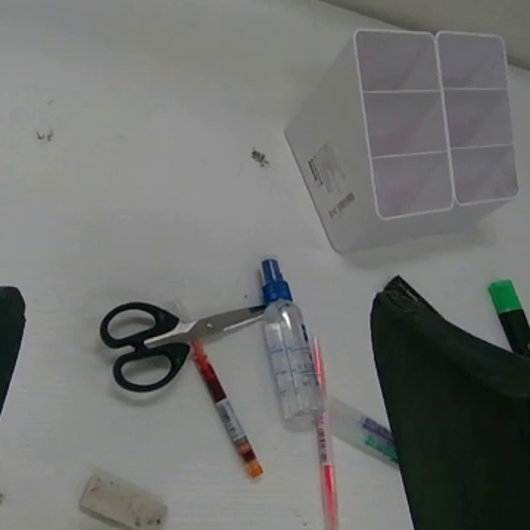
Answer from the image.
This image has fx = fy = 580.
With a barrier placed midway between the blue-capped bottle near x=284, y=329 and the scissors, which side of it in the image, right or left, would the arm reach to grab the blue-capped bottle near x=284, y=329?
Right.
If the photo is rotated 180 degrees, on which side of the scissors does the blue-capped bottle near x=284, y=329 appear, right or left?
Left.
